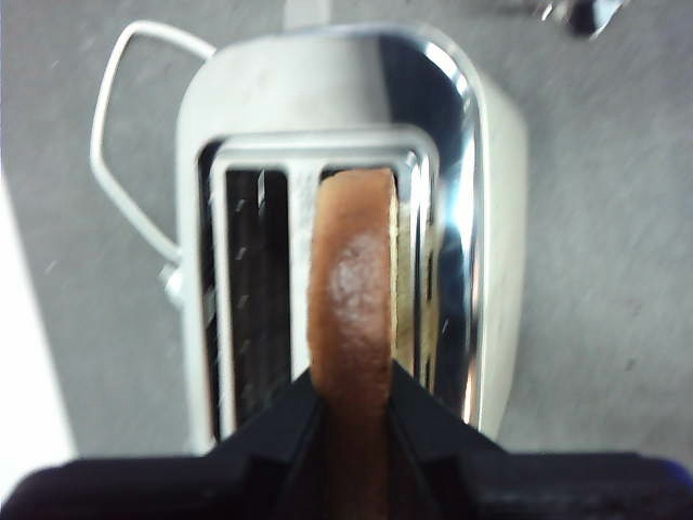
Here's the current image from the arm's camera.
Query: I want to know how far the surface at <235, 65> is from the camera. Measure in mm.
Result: Somewhere near 227 mm.
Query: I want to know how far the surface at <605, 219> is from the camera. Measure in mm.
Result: Somewhere near 336 mm.
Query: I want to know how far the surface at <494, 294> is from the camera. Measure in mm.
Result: Somewhere near 232 mm.
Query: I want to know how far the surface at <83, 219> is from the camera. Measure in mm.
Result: Somewhere near 552 mm.
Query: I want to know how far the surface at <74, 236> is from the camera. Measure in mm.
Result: Somewhere near 565 mm.
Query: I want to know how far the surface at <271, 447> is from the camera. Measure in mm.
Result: Somewhere near 81 mm.
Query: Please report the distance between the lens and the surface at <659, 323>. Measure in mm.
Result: Close to 335 mm.
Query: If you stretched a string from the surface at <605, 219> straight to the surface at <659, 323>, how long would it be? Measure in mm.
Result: I get 79 mm.
